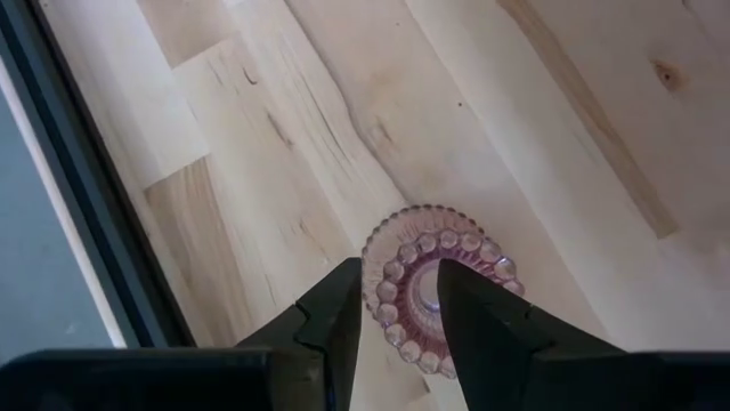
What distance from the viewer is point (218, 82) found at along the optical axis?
0.749 ft

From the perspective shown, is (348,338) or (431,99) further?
(431,99)

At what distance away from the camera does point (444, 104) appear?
201 mm

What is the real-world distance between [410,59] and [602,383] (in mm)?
194

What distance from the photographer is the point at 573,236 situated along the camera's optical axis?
183mm

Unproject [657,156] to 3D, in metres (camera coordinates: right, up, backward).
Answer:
(0.142, 0.025, -0.179)

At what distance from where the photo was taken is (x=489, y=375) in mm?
72

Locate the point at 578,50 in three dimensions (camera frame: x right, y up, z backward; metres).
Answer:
(0.110, 0.082, -0.190)

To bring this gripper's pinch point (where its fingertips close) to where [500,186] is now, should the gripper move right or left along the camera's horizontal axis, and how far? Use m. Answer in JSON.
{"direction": "right", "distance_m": 0.058}

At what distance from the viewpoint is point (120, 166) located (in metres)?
0.233

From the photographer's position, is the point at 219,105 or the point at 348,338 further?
the point at 219,105

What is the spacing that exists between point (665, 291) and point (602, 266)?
2.9cm

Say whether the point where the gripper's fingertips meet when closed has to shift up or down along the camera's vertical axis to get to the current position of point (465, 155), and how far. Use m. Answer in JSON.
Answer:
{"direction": "up", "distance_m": 0.047}

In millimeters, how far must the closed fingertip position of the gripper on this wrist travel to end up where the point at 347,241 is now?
97

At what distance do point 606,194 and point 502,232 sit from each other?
53mm

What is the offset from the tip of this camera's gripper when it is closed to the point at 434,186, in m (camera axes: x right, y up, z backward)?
(0.025, 0.031, -0.089)

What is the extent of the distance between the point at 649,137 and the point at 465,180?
0.091m

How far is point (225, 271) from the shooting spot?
21.7 centimetres

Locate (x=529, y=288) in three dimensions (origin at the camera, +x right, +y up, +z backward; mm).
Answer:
(81, -40, -185)

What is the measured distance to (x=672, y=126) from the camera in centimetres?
17.9

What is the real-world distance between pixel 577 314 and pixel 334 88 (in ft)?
0.576

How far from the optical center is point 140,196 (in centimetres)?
22.9

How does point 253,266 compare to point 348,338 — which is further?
point 253,266

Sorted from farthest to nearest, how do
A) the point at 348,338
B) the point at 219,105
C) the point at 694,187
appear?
the point at 219,105 → the point at 694,187 → the point at 348,338

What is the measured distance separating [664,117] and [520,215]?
84 mm

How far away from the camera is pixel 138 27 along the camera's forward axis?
24.3 cm

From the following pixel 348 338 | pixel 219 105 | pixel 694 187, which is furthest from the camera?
pixel 219 105
